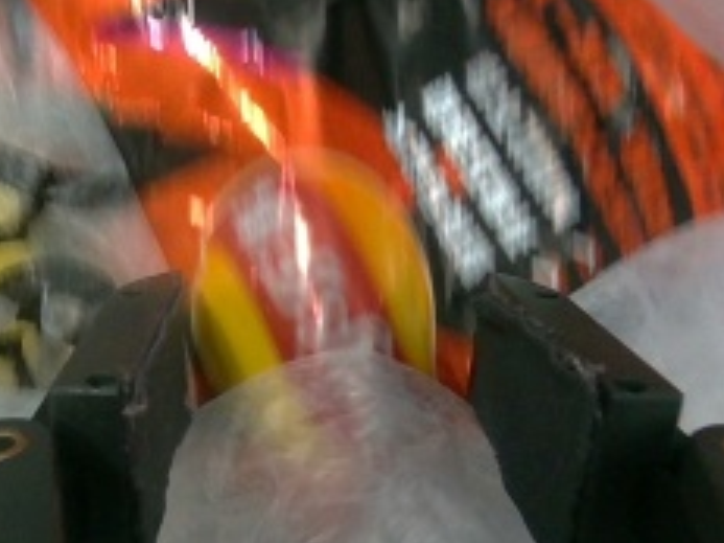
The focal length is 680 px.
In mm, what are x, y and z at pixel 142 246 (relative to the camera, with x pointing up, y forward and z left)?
(5, 137, 46)

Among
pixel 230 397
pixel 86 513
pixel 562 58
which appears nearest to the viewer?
pixel 86 513

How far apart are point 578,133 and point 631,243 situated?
0.028 m

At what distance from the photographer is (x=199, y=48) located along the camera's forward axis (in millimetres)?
152

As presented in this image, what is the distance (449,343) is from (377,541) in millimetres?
42

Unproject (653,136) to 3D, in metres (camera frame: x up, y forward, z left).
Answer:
(0.032, 0.174, -0.068)

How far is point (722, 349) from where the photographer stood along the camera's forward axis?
0.172m

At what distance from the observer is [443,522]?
0.395 feet

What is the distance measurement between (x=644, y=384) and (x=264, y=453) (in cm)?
6.6

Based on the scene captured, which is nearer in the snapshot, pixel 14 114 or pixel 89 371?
pixel 89 371

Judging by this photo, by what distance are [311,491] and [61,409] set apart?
2.33 inches

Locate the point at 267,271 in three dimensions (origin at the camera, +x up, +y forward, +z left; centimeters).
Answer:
(0.0, 14.0, 2.0)

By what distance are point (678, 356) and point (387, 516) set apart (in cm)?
8.6

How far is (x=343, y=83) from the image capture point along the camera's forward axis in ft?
0.522

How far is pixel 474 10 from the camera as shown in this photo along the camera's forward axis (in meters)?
0.168

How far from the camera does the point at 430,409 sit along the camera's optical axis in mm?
127

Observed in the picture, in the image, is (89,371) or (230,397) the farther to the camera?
(230,397)

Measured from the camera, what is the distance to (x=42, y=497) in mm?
57

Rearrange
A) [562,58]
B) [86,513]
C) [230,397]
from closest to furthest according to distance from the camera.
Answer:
[86,513]
[230,397]
[562,58]

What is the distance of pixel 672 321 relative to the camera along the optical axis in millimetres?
169

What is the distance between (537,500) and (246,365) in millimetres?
61

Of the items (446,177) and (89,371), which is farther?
(446,177)

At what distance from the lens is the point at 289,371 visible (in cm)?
13.4
